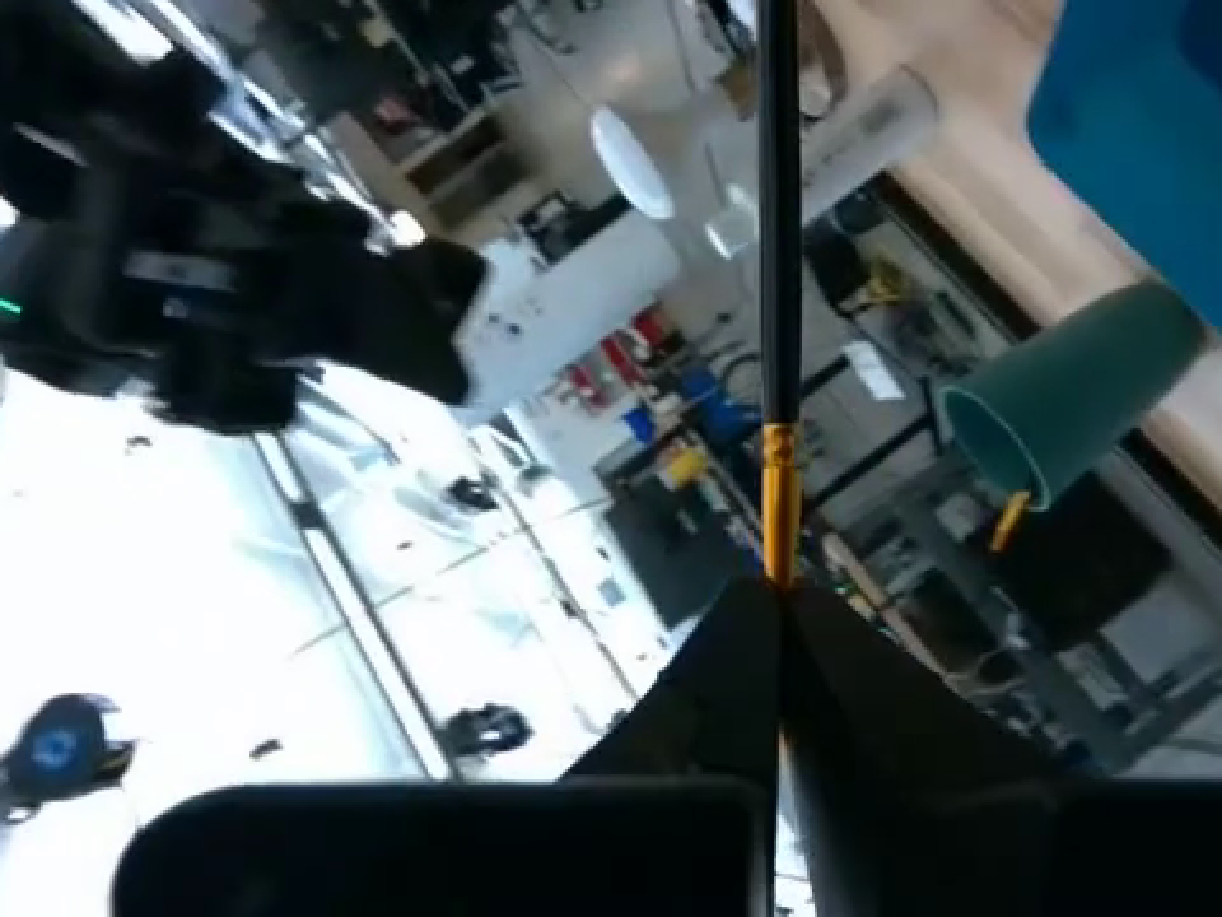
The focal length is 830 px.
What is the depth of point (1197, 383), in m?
0.473
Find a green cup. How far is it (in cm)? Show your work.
Pixel: (1039, 411)
Opposite edges: (1037, 337), (1123, 434)
Size in pixels = sqrt((1123 - 1037)^2 + (434 - 337)^2) = 130 px
Real size ≈ 7.0 cm
Depth = focal length * real size / size in pixels = 830 * 7.0 / 130 = 44.7 cm
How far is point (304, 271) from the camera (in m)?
0.311
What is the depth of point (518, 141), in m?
5.036
